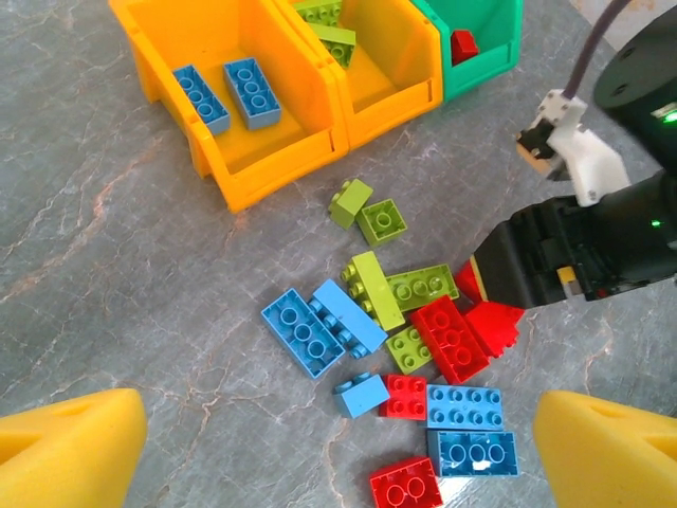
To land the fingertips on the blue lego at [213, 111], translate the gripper 0.111 meters to the left, 0.027 meters up and 0.311 meters forward.
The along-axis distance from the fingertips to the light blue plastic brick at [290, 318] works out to 0.201 meters.
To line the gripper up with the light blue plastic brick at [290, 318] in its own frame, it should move 0.038 meters to the left and 0.113 meters down.
